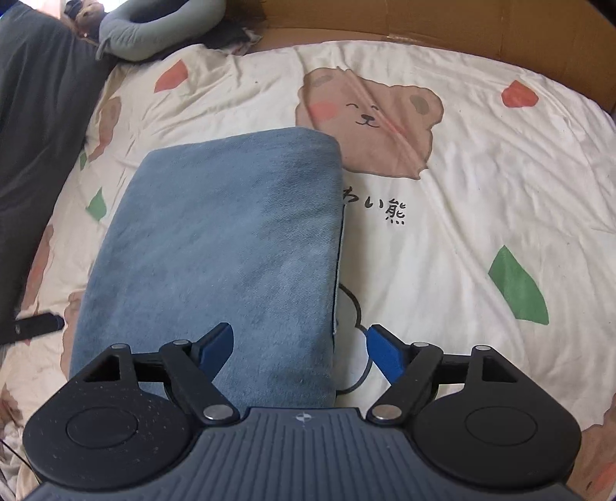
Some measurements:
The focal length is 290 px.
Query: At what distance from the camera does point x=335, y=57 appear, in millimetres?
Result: 362mm
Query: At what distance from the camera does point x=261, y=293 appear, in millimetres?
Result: 210mm
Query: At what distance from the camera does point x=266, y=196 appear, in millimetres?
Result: 232mm
